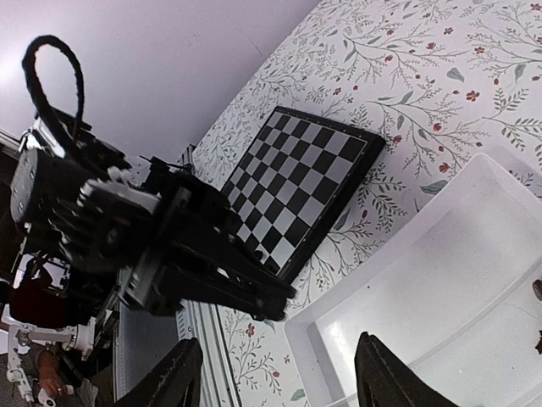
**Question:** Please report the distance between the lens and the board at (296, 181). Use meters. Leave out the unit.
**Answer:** 0.406

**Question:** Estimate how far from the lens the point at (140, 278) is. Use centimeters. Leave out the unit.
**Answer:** 17.1

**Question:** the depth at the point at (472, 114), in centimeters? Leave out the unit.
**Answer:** 25.7

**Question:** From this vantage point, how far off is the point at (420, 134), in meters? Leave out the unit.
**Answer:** 0.302

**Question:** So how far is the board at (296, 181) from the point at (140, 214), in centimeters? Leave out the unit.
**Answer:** 29.5

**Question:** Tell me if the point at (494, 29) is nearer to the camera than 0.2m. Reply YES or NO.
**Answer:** NO.

